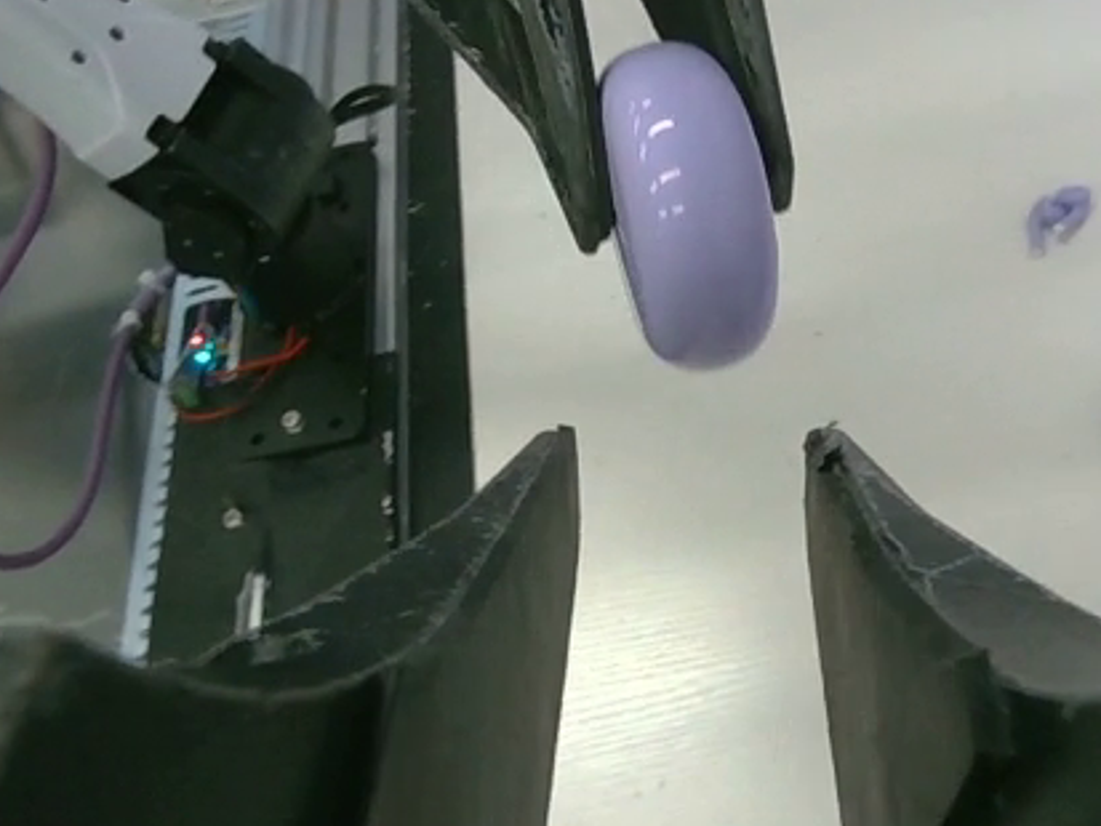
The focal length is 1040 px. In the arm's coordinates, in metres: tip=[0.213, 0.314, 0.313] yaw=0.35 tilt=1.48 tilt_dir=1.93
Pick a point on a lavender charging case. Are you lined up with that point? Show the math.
Lavender charging case: at (691, 209)
Spot straight below the gripper: (784, 805)
Error right in the image ~ 0.003 m
Error up in the image ~ 0.019 m
Image right, in the arm's axes = (cos(yaw), sin(yaw)) = (cos(0.35), sin(0.35)) = (0.939, 0.343)
Image up, in the arm's axes = (-sin(yaw), cos(yaw)) = (-0.343, 0.939)
Move = error right * image right + error up * image up = 0.003 * (0.939, 0.343) + 0.019 * (-0.343, 0.939) = (-0.004, 0.019) m
Goal = tip + move = (0.213, 0.314) + (-0.004, 0.019) = (0.209, 0.333) m
Distance to move = sqrt((-0.004)**2 + 0.019**2) = 0.019 m
Lined up (within 0.02 m)? 0.019 < 0.02, so yes
